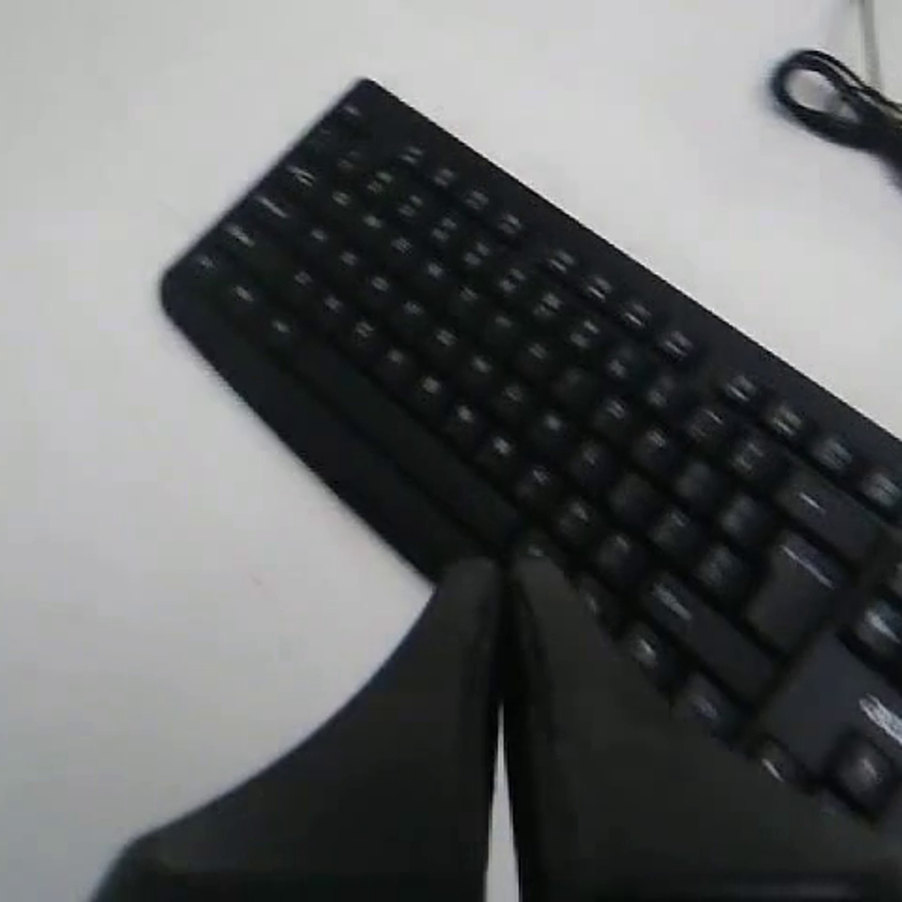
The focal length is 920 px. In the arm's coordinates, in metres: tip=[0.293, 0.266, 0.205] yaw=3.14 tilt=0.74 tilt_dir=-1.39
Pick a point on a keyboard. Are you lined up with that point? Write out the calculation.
Keyboard: pixel (485, 376)
Spot straight below the gripper: (581, 737)
Offset right in the image ~ -0.031 m
Offset up in the image ~ 0.129 m
Image right, in the arm's axes = (cos(yaw), sin(yaw)) = (cos(3.14), sin(3.14)) = (-1.000, 0.002)
Image up, in the arm's axes = (-sin(yaw), cos(yaw)) = (-0.002, -1.000)
Move = offset right * image right + offset up * image up = -0.031 * (-1.000, 0.002) + 0.129 * (-0.002, -1.000) = (0.031, -0.129) m
New position = tip + move = (0.293, 0.266) + (0.031, -0.129) = (0.324, 0.137) m
Distance to move = sqrt(0.031**2 + (-0.129)**2) = 0.133 m
Lined up (within 0.02 m)? 0.133 >= 0.02, so no
